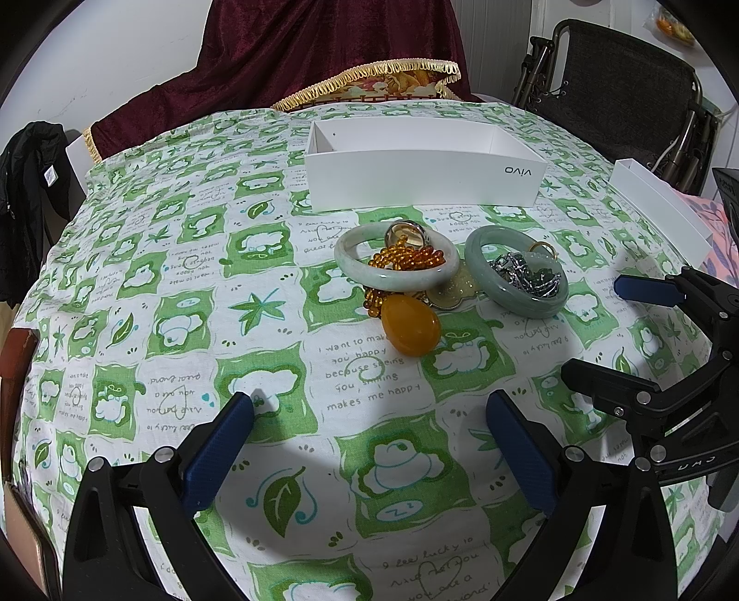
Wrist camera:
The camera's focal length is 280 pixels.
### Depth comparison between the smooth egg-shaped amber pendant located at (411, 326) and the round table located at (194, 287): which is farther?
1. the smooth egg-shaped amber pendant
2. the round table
2

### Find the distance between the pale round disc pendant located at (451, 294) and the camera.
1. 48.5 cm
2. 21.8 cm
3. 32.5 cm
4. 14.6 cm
4

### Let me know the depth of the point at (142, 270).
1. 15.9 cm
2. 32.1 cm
1

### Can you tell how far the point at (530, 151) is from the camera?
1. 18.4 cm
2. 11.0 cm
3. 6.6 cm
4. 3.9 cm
1

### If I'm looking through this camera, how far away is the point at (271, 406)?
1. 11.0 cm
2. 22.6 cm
1

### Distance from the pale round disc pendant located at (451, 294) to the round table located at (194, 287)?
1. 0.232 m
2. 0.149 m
2

